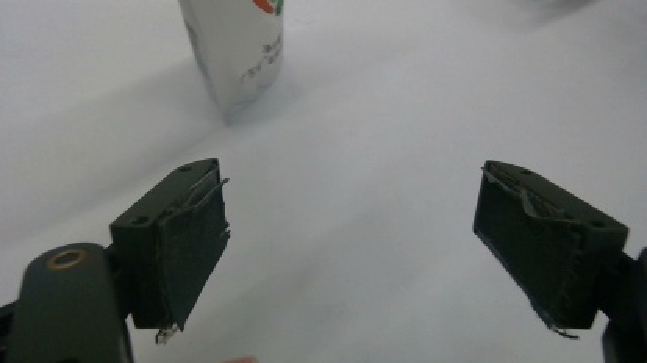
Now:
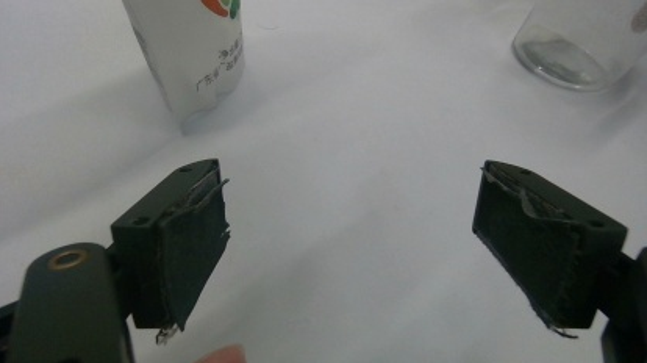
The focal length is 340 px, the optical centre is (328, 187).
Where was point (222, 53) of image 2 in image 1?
[266, 48]
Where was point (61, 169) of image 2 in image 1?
[116, 154]
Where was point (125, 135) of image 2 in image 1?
[173, 123]
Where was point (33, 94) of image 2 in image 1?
[91, 83]
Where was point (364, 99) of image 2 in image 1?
[399, 95]
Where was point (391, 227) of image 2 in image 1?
[422, 222]
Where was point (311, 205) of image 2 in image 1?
[345, 197]
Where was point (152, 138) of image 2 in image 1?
[197, 127]
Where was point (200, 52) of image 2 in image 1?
[246, 47]
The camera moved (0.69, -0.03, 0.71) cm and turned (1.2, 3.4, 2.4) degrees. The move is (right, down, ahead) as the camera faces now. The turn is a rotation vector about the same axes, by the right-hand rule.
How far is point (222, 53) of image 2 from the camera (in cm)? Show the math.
Match in image 1: (266, 48)
Lens distortion: small
With the camera's turn undone = (266, 48) rotated by (-1.2, -3.4, -2.4) degrees = (240, 58)
Shift in x = 240 − 222 = 18 px
Pixels from centre = 240 − 328 = -88 px
Depth = (focal length × move right − pixels from centre × move ahead) ÷ shift = (340 × 0.69 − (-88) × 0.71) ÷ 18 = (234.6 − (-62.48)) ÷ 18 = 297.08 ÷ 18 = 16.5 cm
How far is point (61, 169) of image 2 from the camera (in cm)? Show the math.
Match in image 1: (116, 154)
Lens distortion: small
With the camera's turn undone = (116, 154) rotated by (-1.2, -3.4, -2.4) degrees = (86, 170)
Shift in x = 86 − 61 = 25 px
Pixels from centre = 86 − 328 = -242 px
Depth = (focal length × move right − pixels from centre × move ahead) ÷ shift = (340 × 0.69 − (-242) × 0.71) ÷ 25 = (234.6 − (-171.82)) ÷ 25 = 406.42 ÷ 25 = 16.3 cm
